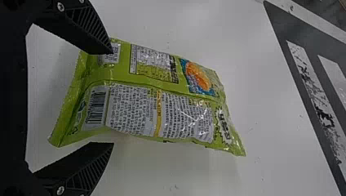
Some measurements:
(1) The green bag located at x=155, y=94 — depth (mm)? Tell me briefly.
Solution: Estimated at 210 millimetres.
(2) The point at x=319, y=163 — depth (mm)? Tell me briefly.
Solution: Estimated at 384 millimetres.
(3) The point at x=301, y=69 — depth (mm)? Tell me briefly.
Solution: Estimated at 2282 millimetres.
